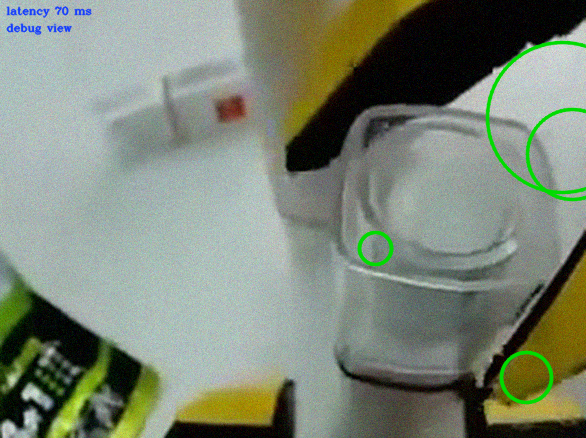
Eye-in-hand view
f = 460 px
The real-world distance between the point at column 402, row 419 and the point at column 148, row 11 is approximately 0.331 meters.
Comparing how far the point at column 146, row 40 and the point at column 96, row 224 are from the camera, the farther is the point at column 146, row 40.
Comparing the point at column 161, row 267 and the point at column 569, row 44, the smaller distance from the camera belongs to the point at column 161, row 267.
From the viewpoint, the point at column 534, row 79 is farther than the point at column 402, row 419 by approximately 0.095 meters.
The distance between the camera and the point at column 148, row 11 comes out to 0.327 meters.
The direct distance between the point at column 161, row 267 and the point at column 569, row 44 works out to 0.293 meters.
